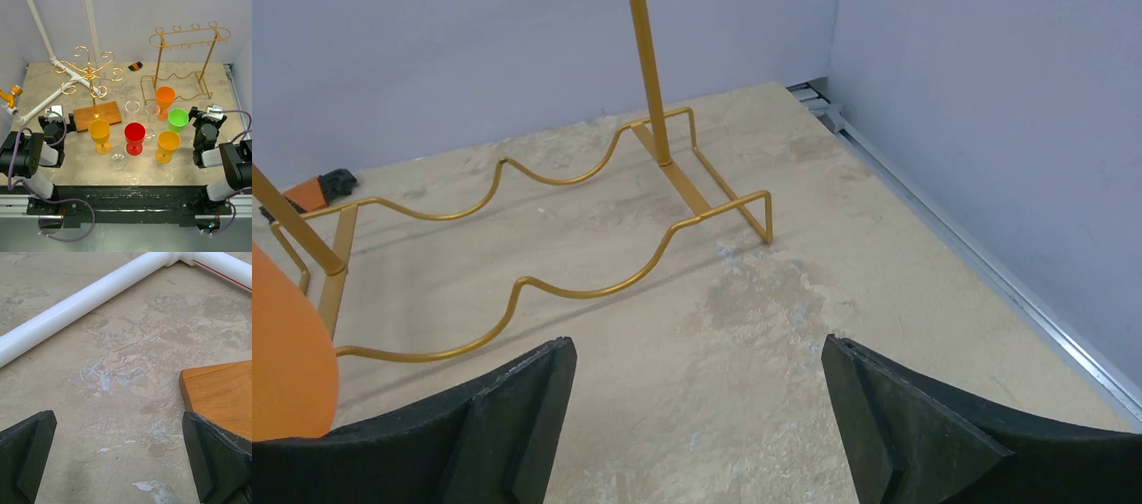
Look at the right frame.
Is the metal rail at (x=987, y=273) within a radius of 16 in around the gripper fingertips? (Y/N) Y
